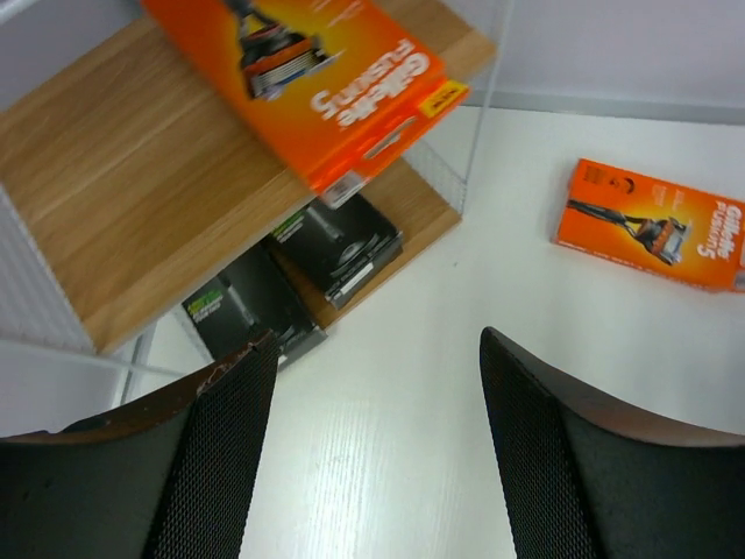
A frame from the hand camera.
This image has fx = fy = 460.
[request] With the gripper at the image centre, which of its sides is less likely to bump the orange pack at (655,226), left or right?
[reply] left
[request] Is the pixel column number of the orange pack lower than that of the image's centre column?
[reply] no
